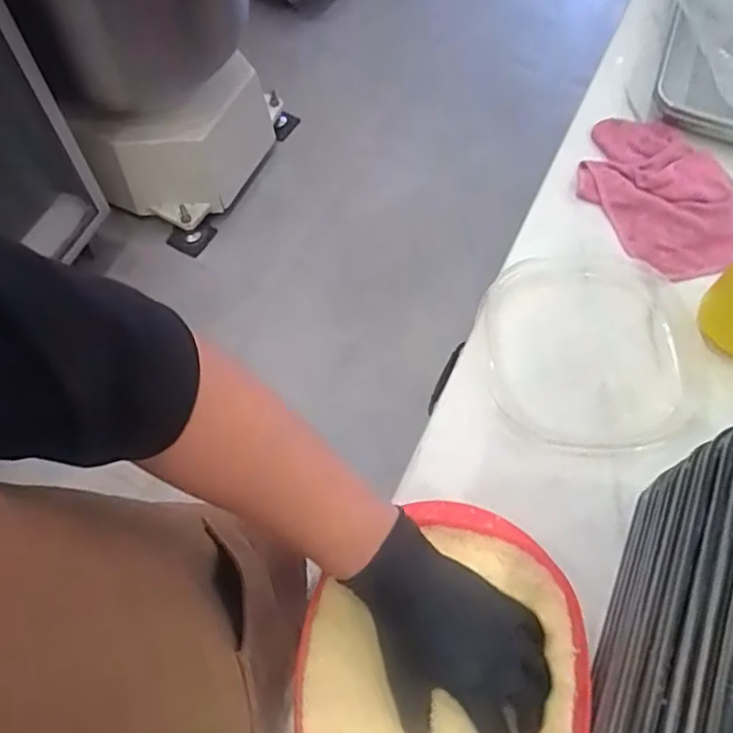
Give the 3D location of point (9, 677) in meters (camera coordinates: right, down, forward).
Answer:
(-0.118, 0.103, 0.211)

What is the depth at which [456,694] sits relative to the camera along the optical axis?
431 mm

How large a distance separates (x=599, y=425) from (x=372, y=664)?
0.325m

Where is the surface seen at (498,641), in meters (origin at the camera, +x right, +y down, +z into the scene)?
(0.090, 0.189, 0.435)

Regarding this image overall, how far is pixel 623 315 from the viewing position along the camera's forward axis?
0.684 metres

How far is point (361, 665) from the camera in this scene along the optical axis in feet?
1.548

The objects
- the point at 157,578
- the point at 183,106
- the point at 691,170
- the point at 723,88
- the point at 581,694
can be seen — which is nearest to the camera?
the point at 157,578

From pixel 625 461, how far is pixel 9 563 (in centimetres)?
55.1

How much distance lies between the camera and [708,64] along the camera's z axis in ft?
2.785

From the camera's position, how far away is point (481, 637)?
1.421 ft

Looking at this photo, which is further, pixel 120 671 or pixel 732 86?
pixel 732 86

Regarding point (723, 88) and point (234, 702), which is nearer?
point (234, 702)

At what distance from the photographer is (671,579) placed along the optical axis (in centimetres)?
44.1

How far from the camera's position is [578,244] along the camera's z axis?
0.730 metres

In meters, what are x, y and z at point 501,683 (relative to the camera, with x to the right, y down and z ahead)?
(0.090, 0.212, 0.424)

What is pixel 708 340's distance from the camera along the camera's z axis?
2.224 ft

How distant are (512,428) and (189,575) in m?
0.340

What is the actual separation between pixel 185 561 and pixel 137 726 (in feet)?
0.622

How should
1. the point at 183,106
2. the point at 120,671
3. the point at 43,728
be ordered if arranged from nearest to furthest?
1. the point at 43,728
2. the point at 120,671
3. the point at 183,106

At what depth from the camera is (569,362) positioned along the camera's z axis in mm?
660

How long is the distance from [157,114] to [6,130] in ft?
1.165

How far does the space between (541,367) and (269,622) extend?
0.360 metres

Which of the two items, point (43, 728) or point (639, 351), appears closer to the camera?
point (43, 728)
